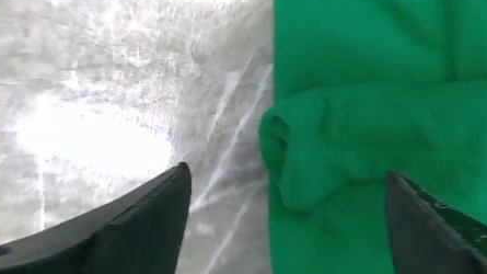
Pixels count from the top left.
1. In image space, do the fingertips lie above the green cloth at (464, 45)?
no
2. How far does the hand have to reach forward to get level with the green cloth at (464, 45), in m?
0.070 meters
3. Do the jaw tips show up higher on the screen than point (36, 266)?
yes
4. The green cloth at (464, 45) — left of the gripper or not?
no
